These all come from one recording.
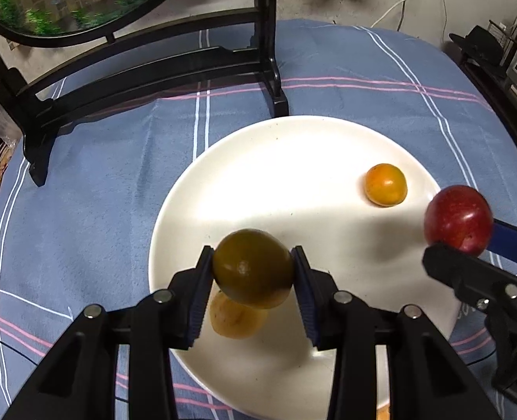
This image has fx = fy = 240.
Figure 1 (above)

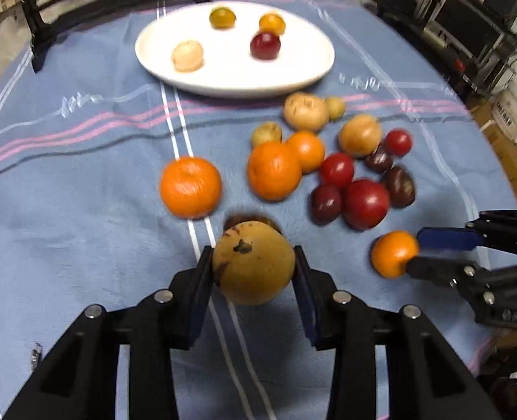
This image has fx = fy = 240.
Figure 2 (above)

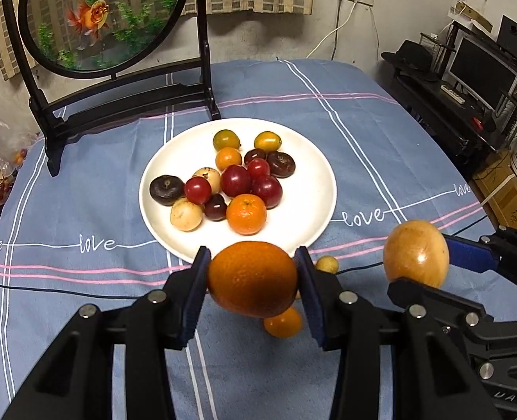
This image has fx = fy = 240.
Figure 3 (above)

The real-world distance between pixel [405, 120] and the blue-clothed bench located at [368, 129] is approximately 13.5cm.
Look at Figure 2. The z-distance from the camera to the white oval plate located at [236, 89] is 19.4cm.
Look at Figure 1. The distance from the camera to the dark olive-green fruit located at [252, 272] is 9.9cm.
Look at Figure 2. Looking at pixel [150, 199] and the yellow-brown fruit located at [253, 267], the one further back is pixel [150, 199].
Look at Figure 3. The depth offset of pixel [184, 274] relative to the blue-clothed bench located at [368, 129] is -30.7cm.
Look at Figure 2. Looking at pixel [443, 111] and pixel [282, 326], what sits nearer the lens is pixel [282, 326].
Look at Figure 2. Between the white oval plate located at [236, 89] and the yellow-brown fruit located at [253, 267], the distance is 16.2cm.
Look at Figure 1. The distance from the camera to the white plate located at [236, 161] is 20.5cm.
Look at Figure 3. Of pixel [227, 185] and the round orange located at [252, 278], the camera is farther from pixel [227, 185].
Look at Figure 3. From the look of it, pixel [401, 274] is 10.2cm from the camera.
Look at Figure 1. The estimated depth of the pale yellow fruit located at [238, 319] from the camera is 13.7cm.
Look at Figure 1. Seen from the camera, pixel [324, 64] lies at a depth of 28.2cm.
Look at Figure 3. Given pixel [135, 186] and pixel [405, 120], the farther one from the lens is pixel [405, 120].
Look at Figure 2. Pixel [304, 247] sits 18.3cm from the camera.
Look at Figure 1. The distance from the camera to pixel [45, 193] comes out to 21.7cm.
